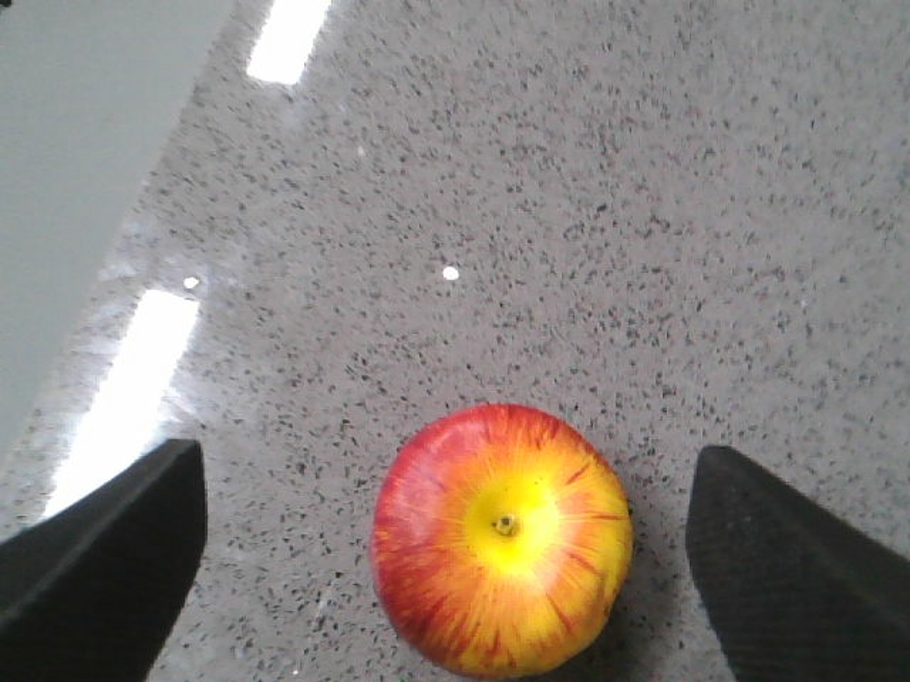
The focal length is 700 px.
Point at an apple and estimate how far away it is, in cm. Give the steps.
Location: (501, 543)
Edge pixels: (371, 541), (632, 541)
Apparent size = 632 - 371 = 261 px
Actual size ≈ 6.8 cm
Depth = focal length × actual size / apparent size = 700 × 6.8 / 261 = 18.2 cm
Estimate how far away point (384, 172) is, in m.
0.290
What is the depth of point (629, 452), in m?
0.250
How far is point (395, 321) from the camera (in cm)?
26.6
